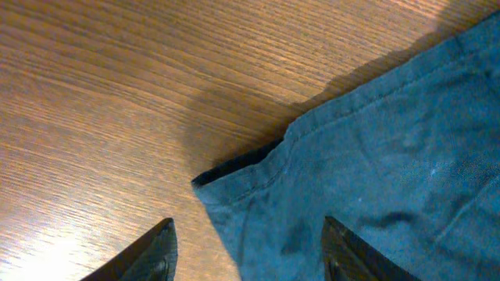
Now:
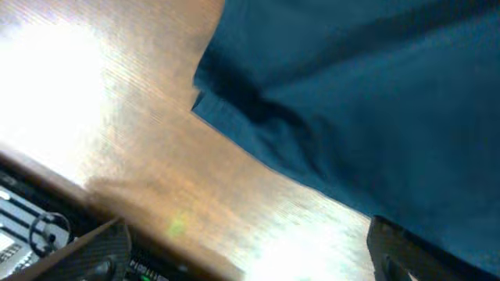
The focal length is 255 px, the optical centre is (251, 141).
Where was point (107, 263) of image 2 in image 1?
on the gripper
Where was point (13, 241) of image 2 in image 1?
out of view
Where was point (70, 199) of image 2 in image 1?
out of view
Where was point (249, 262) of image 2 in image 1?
out of view
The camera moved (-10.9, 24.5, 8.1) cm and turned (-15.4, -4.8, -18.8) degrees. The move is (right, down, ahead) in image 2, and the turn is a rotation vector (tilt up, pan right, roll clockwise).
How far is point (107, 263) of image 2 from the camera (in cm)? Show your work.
In image 1: it moves with the camera, so can't triangulate
Estimated depth: about 8.1 cm
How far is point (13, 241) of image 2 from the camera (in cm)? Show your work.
In image 1: out of view, so can't triangulate
Estimated depth: about 26.3 cm
